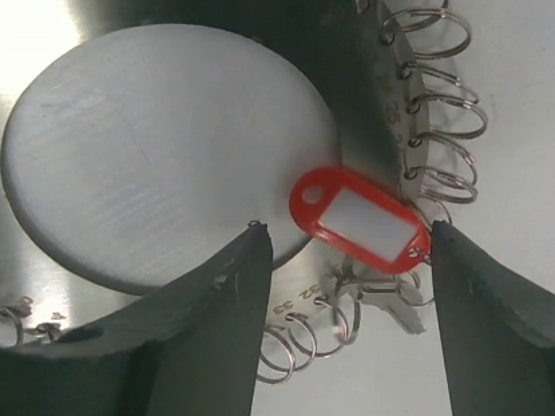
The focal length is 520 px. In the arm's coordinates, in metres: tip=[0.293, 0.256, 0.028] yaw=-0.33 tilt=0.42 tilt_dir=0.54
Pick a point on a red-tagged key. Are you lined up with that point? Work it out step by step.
Red-tagged key: pixel (340, 208)
Where the gripper would land: (349, 234)
Error right in the picture ~ -0.002 m
Error up in the picture ~ 0.007 m
Picture right, in the arm's axes = (cos(yaw), sin(yaw)) = (cos(-0.33), sin(-0.33)) = (0.946, -0.324)
Picture up, in the arm's axes = (-sin(yaw), cos(yaw)) = (0.324, 0.946)
Move = error right * picture right + error up * picture up = -0.002 * (0.946, -0.324) + 0.007 * (0.324, 0.946) = (0.000, 0.007) m
Goal = tip + move = (0.293, 0.256) + (0.000, 0.007) = (0.293, 0.263) m
Distance to move = sqrt(0.000**2 + 0.007**2) = 0.007 m
Lined up (within 0.02 m)? 0.007 < 0.02, so yes
